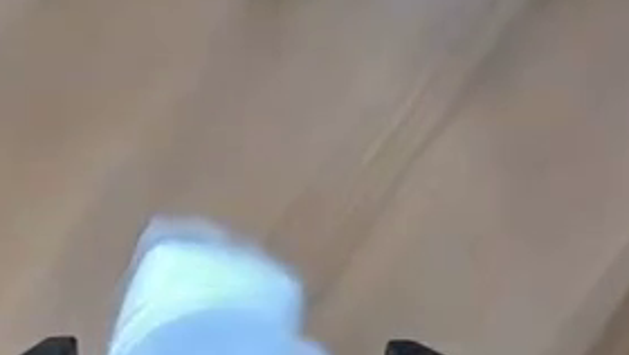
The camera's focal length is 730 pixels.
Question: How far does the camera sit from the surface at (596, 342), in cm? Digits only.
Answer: 23.0

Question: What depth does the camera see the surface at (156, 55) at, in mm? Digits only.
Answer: 192

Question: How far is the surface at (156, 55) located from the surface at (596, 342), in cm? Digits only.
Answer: 15.4

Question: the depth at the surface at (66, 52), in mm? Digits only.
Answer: 185

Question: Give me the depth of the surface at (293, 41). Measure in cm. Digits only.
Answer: 20.3

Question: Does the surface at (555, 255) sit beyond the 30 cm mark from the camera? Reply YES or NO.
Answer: NO

